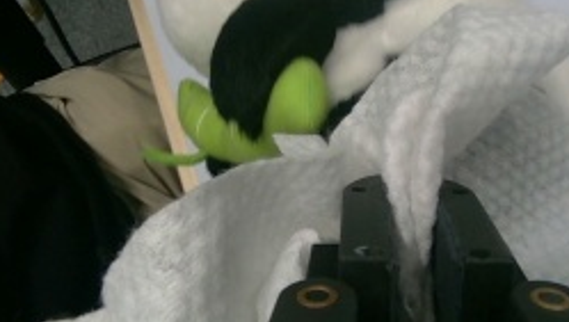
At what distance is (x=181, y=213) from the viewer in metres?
0.11

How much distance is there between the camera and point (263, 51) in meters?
0.16

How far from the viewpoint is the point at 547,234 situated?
0.423 ft

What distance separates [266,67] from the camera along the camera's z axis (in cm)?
16.1

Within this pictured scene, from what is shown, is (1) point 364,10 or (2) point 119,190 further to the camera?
(2) point 119,190

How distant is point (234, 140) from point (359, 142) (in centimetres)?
6.7

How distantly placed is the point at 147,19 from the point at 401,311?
0.28 m

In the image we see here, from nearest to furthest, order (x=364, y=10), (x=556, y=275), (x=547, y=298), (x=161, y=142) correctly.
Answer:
1. (x=547, y=298)
2. (x=556, y=275)
3. (x=364, y=10)
4. (x=161, y=142)

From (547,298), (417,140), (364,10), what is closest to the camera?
(547,298)

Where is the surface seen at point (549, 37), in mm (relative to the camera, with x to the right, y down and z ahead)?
(58, -27, 103)

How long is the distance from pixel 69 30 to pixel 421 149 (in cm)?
127.4

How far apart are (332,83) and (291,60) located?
0.050ft

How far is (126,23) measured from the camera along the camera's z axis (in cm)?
120.0

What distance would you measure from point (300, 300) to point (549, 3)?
262 mm

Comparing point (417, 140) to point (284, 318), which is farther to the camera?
point (417, 140)

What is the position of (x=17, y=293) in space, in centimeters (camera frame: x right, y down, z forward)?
(-15.7, 7.9, 31.4)

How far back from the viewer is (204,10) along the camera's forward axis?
183mm

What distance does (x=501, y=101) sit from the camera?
106 millimetres

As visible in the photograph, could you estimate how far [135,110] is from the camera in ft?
1.31

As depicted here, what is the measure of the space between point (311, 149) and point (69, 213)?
0.26 metres

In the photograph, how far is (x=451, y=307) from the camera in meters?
0.08

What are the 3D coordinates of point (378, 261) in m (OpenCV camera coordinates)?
(0.014, 0.015, 0.074)

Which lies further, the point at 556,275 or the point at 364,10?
the point at 364,10
